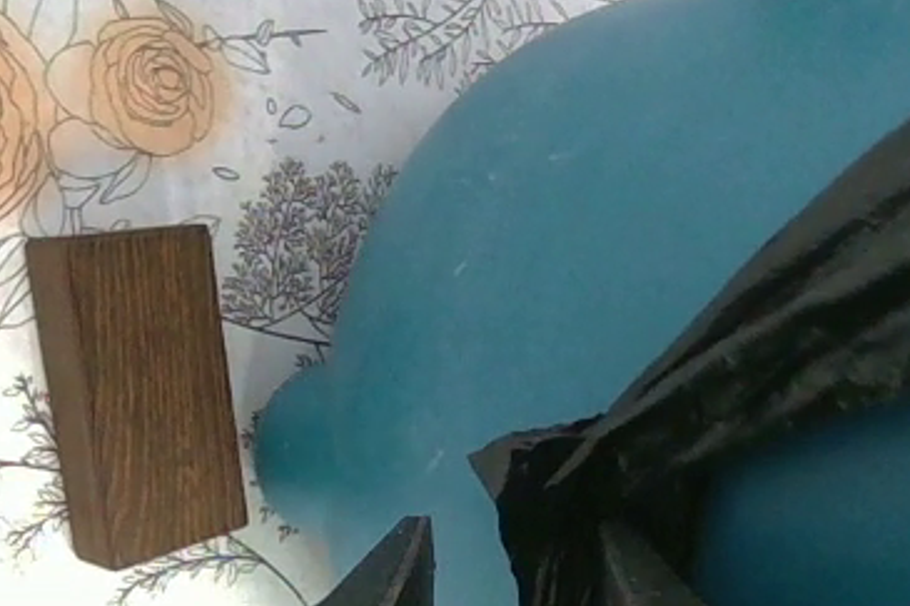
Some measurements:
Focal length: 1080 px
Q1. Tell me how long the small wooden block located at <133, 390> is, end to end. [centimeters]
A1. 6.0 centimeters

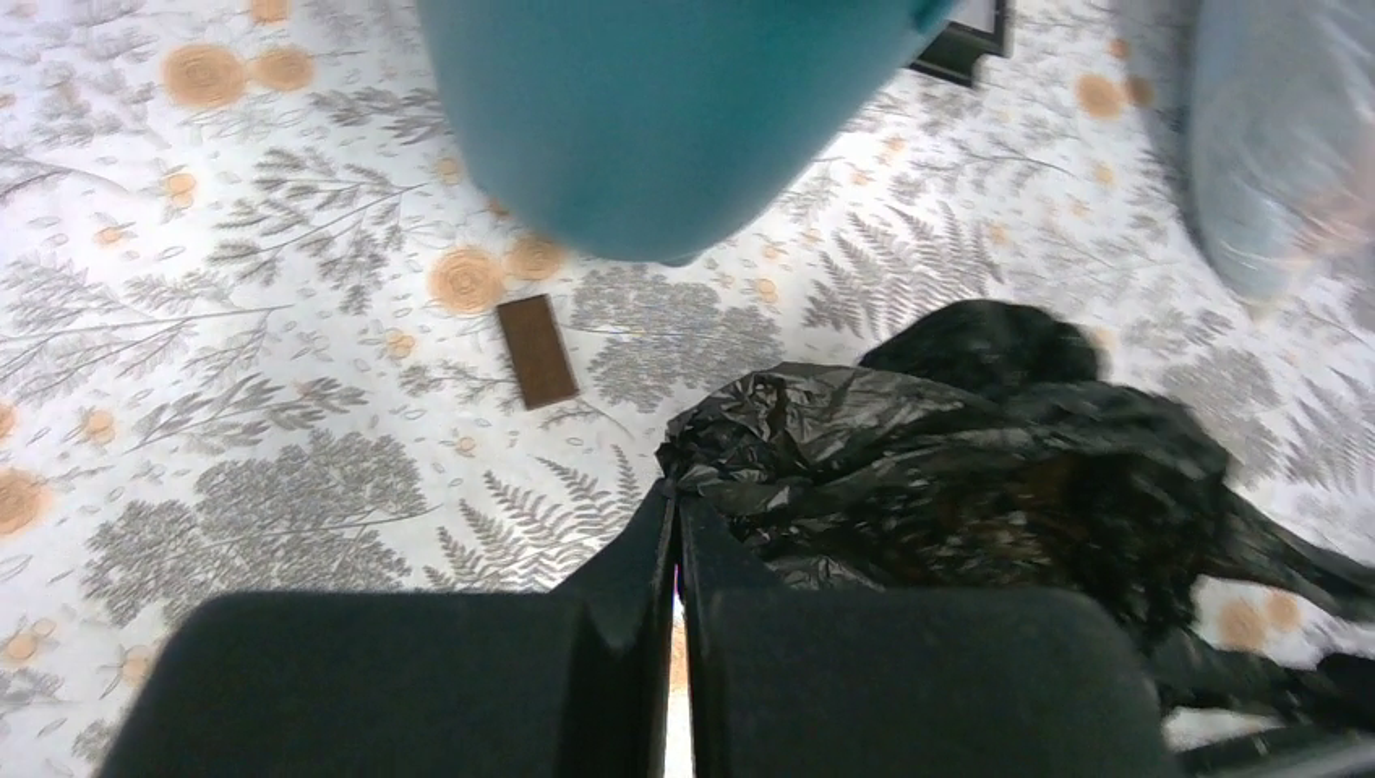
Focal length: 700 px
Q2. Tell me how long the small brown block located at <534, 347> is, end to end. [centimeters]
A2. 6.0 centimeters

